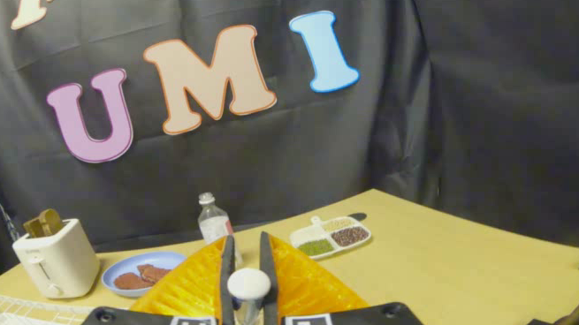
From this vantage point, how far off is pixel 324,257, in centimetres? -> approximately 55.0 cm
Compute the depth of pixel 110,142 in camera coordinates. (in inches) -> approximately 29.8 in
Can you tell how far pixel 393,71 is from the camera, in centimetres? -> approximately 91.7 cm
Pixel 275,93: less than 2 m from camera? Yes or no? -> yes
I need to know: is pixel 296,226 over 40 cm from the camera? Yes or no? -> yes
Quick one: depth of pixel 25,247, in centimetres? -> approximately 34.5 cm
